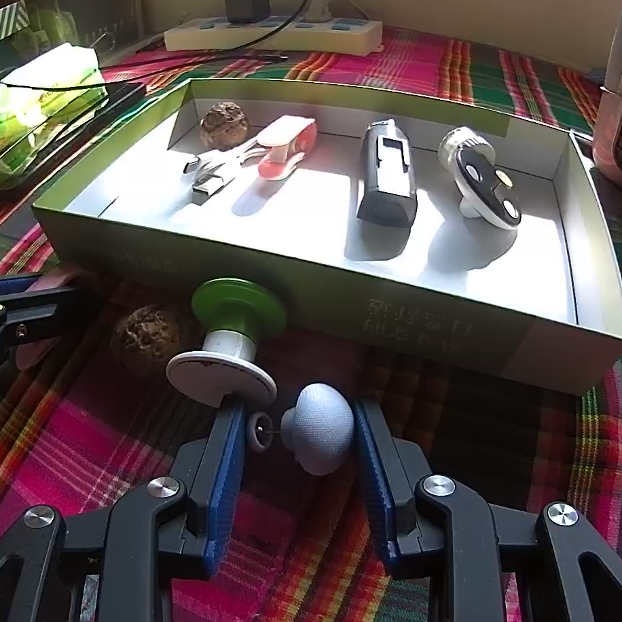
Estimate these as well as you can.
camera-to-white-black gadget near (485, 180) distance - 17.2 centimeters
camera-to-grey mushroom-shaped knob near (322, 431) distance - 10.4 centimeters
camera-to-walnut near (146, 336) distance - 13.0 centimeters
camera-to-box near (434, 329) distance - 12.7 centimeters
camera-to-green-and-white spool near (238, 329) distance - 12.7 centimeters
